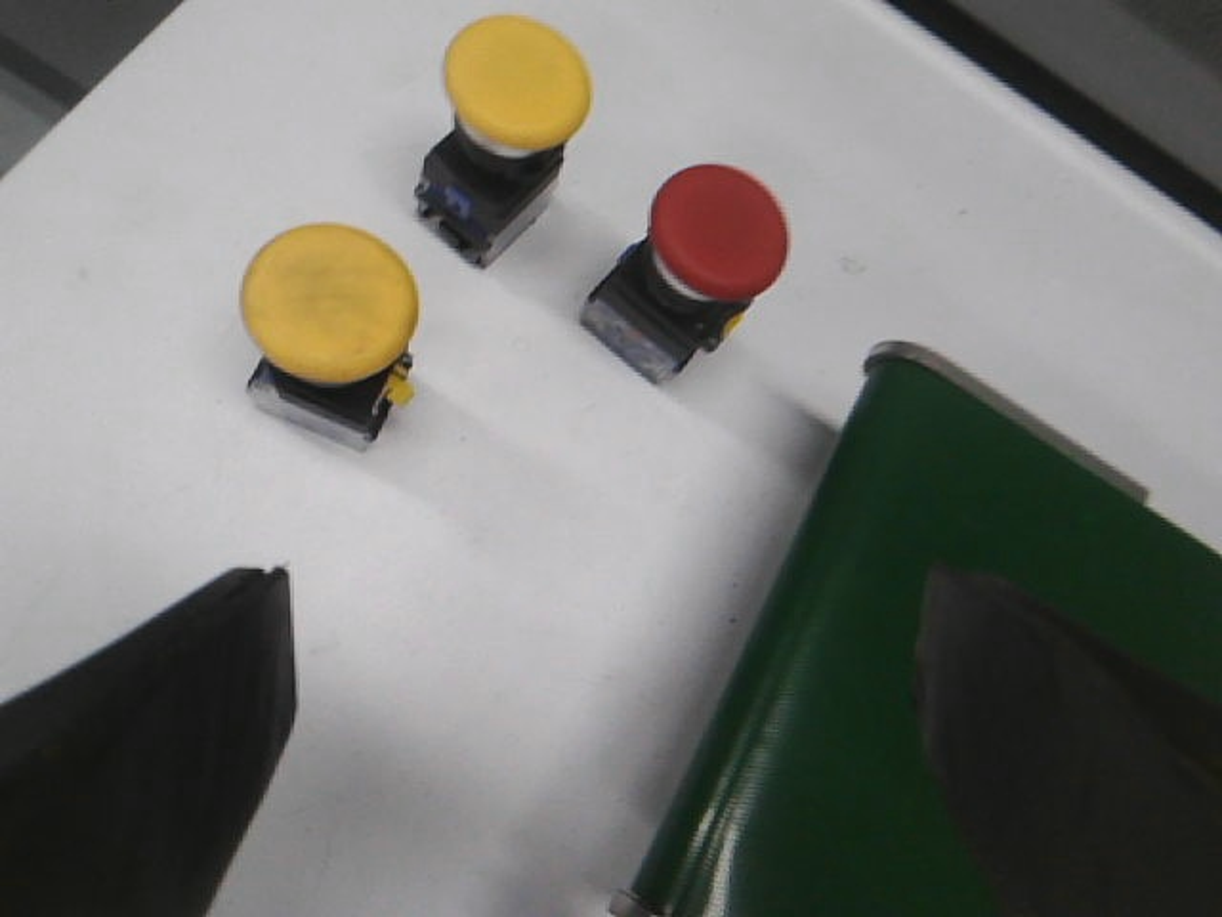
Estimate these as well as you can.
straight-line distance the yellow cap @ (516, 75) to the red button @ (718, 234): 6.5 cm
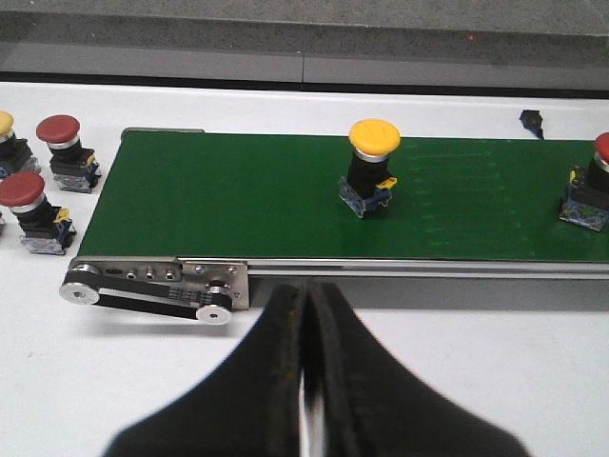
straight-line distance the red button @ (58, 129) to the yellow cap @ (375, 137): 29.5 cm
